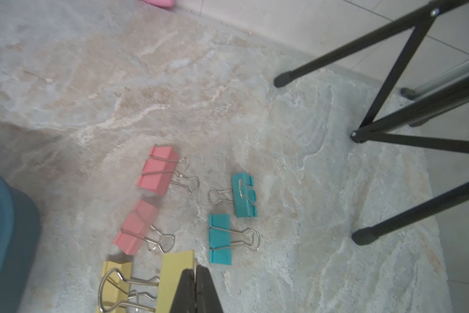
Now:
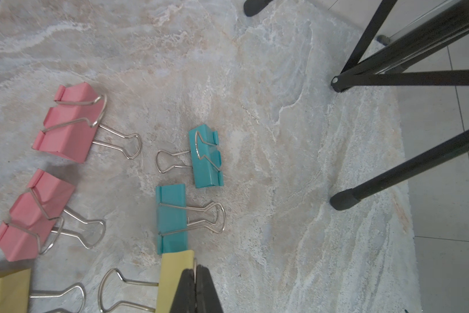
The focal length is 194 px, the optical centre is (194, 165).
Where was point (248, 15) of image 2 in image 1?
[277, 86]
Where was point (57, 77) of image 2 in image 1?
[149, 140]
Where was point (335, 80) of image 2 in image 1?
[354, 134]
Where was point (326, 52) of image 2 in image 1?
[346, 109]
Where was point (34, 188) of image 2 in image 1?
[137, 210]
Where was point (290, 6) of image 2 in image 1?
[313, 75]
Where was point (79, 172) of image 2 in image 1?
[160, 201]
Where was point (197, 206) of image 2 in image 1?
[237, 231]
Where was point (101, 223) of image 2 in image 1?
[172, 237]
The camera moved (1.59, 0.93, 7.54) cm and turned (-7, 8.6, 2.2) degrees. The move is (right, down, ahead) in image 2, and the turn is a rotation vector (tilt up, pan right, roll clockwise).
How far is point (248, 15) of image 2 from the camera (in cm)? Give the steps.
Match in image 1: (277, 86)
Lens distortion: small, but non-square pixels can throw off triangulation
Estimated depth ≈ 23.5 cm
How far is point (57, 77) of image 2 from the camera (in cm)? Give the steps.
Match in image 1: (149, 140)
Lens distortion: small, but non-square pixels can throw off triangulation
Estimated depth ≈ 15.7 cm
